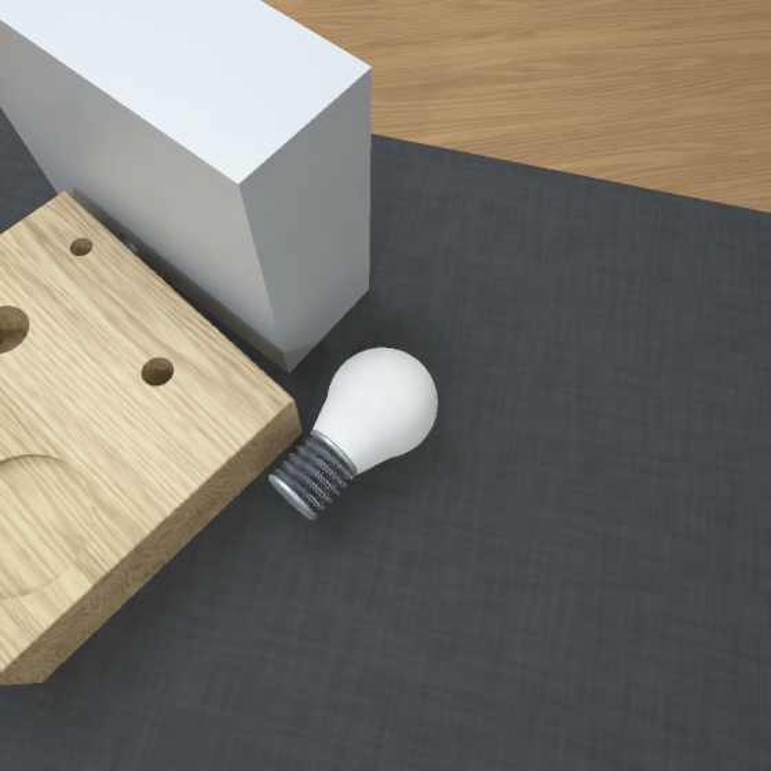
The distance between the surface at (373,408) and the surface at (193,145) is 0.112 m.
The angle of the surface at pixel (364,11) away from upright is 90 degrees.
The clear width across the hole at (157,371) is 0.013 m.
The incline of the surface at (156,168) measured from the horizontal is 90 degrees.
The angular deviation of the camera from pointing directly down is 23 degrees.
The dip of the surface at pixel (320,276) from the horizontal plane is 90 degrees.
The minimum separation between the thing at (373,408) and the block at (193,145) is 0.025 m.
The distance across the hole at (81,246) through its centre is 0.010 m.
